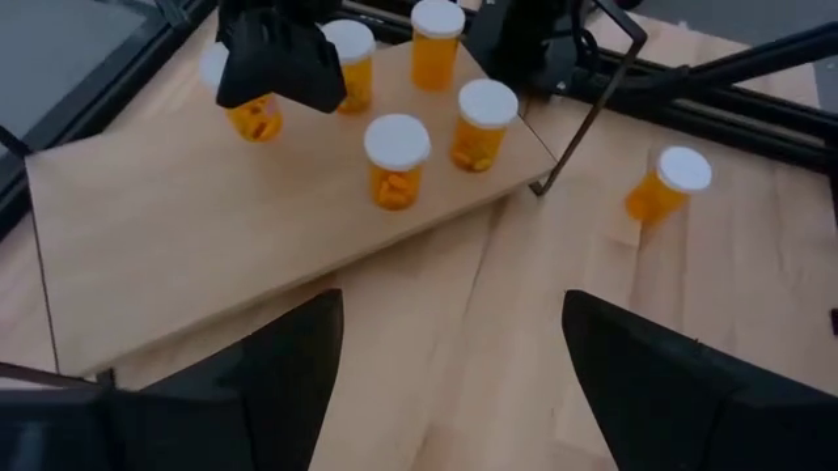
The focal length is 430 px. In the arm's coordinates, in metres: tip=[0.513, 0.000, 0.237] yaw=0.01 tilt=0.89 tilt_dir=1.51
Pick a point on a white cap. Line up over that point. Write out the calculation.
White cap: pixel (397, 139)
Going straight down, the gripper lands at: (410, 429)
Gap right in the picture ≈ -0.018 m
Gap up in the picture ≈ 0.170 m
Picture right, in the arm's axes = (cos(yaw), sin(yaw)) = (cos(0.01), sin(0.01)) = (1.000, 0.010)
Picture up, in the arm's axes = (-sin(yaw), cos(yaw)) = (-0.010, 1.000)
Move = gap right · picture right + gap up · picture up = -0.018 · (1.000, 0.010) + 0.170 · (-0.010, 1.000) = (-0.020, 0.170) m
Goal = tip + move = (0.513, 0.000) + (-0.020, 0.170) = (0.493, 0.170) m
Distance to move = √((-0.020)² + 0.170²) = 0.171 m
Lined up before the move (within 0.02 m)? 0.171 ≥ 0.02, so no
